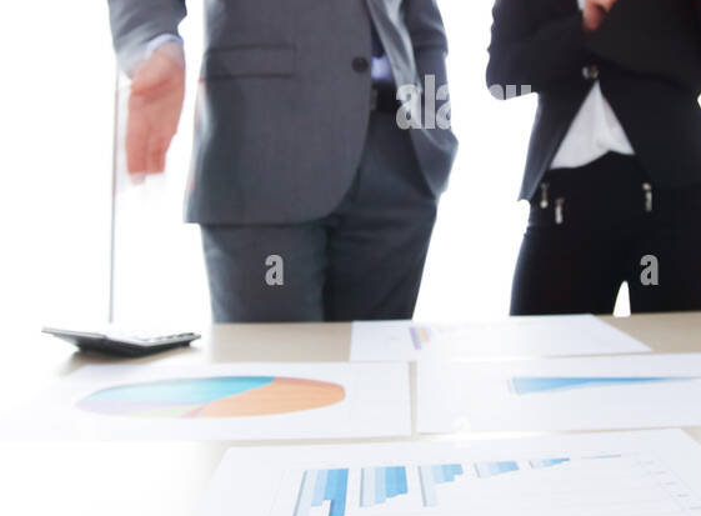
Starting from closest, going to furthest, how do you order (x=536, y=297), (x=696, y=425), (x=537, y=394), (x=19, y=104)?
(x=696, y=425) < (x=537, y=394) < (x=536, y=297) < (x=19, y=104)

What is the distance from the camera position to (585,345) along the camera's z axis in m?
0.88

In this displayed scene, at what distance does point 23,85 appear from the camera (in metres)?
3.91

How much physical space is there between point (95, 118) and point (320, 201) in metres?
2.92

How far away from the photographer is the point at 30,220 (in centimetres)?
397

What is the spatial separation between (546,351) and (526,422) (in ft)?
0.94

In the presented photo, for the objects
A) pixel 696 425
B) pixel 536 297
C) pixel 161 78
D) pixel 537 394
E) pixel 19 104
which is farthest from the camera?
pixel 19 104

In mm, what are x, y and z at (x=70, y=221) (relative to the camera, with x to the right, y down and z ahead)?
(-1314, -195, 4000)

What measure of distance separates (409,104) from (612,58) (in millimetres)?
388

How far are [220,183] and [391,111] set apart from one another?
1.08 ft

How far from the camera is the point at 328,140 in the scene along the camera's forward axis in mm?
1379

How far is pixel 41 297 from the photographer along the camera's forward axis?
4.02 m

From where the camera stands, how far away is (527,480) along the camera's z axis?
45cm

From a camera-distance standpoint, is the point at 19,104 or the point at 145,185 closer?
the point at 145,185

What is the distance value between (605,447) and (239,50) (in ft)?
3.59

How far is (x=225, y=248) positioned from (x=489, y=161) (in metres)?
2.89

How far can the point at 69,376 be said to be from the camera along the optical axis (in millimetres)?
831

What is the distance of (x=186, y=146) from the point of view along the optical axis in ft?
4.83

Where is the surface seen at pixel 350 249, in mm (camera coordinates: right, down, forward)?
(6, -20, 1436)

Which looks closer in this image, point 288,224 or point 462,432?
point 462,432

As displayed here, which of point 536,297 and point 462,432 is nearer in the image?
point 462,432

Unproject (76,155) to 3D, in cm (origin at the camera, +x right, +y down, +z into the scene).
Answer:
(-130, -51, 398)

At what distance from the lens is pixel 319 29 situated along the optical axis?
140cm
